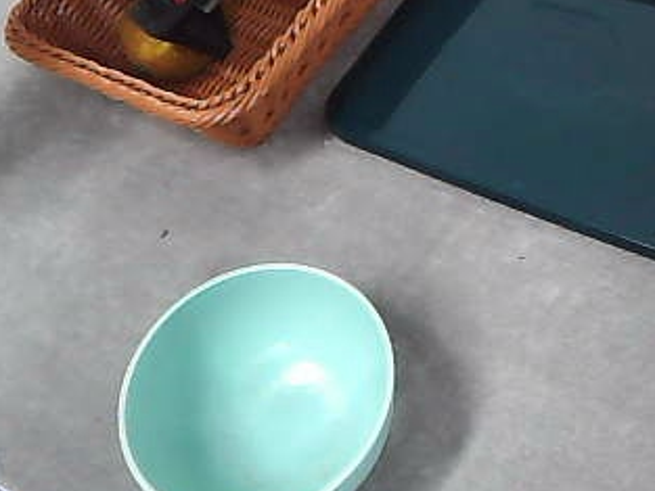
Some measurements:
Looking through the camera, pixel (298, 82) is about 536 mm away.
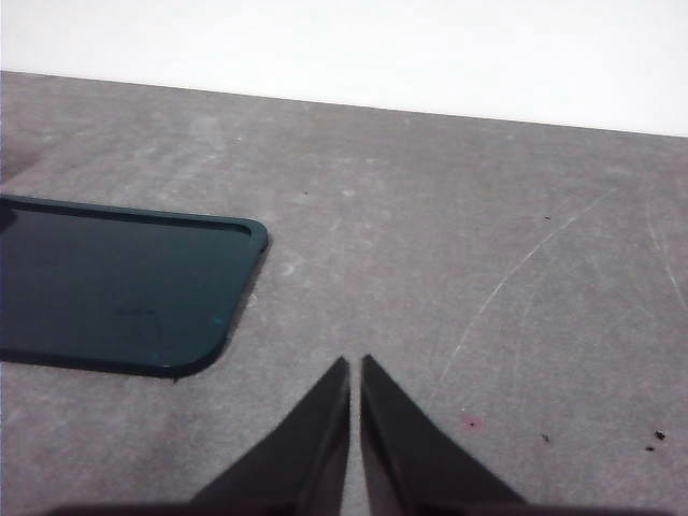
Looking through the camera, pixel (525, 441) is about 247 mm away.
